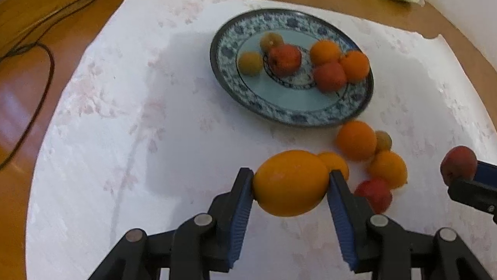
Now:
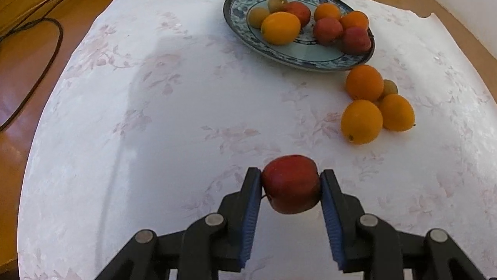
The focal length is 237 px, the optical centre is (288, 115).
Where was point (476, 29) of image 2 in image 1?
[484, 47]
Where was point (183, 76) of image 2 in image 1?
[168, 130]
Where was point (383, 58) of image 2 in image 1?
[383, 99]
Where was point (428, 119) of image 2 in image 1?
[424, 167]
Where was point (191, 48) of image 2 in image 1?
[177, 96]
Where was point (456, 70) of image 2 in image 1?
[461, 102]
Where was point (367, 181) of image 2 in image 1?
hidden
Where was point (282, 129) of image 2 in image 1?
hidden
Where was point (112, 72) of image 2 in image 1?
[99, 122]
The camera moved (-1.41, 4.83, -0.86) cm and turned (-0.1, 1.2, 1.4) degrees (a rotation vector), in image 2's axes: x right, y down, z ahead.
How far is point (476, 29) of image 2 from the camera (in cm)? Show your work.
Match in image 1: (484, 47)
Lens distortion: too large to triangulate
Depth ≈ 52.6 cm
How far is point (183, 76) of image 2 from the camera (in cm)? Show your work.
Match in image 1: (168, 130)
Lens distortion: too large to triangulate
Depth ≈ 18.5 cm
